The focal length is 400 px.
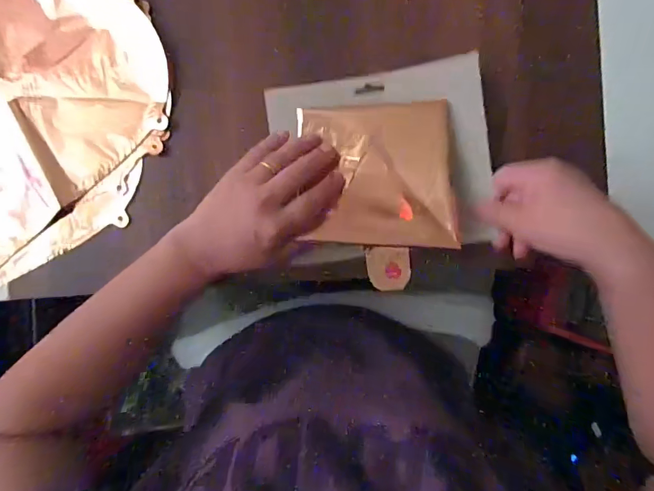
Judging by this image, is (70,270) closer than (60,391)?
No

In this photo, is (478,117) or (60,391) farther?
(478,117)

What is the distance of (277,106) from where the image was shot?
14.49 inches

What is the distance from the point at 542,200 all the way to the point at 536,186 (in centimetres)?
1.3

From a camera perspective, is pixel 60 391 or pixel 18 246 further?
pixel 18 246

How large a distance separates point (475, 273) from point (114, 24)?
39.2cm

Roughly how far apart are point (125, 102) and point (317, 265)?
226mm

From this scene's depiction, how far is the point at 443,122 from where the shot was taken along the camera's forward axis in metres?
0.360

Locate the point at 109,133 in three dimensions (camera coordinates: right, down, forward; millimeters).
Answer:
(-194, -100, 358)

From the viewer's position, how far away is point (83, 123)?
1.163 feet

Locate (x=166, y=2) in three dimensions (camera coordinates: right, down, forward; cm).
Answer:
(-14.3, -21.7, 35.9)

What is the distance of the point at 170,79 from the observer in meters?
0.362

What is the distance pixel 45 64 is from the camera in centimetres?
36.3

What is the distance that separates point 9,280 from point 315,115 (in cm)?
31.7

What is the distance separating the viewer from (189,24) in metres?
0.359

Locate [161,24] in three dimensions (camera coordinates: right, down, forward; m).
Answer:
(-0.147, -0.197, 0.357)

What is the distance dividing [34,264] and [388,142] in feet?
1.119

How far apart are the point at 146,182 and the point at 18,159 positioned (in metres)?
0.112

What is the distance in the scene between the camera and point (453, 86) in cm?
35.8

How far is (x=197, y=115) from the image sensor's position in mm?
364

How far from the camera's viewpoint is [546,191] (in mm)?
340
